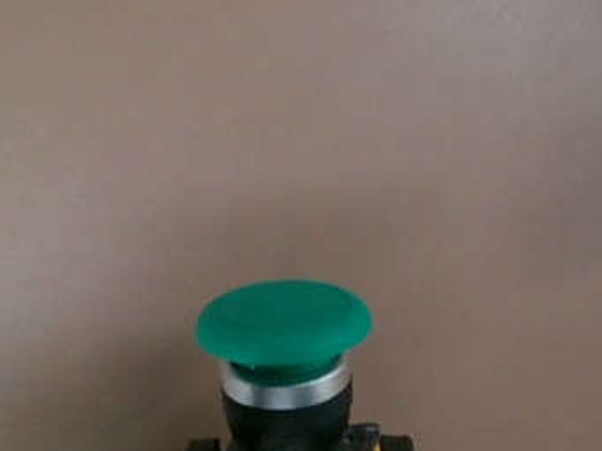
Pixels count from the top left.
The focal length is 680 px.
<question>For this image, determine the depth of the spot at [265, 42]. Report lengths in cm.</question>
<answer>around 32.9cm</answer>
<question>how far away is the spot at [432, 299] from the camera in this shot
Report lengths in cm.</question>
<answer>around 34.2cm</answer>
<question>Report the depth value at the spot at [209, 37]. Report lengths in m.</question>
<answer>around 0.331m</answer>
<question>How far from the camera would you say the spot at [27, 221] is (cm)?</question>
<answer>around 35.4cm</answer>
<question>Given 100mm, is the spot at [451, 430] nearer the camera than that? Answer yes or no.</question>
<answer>no</answer>
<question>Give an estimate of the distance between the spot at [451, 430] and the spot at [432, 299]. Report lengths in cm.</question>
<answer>around 7.2cm</answer>
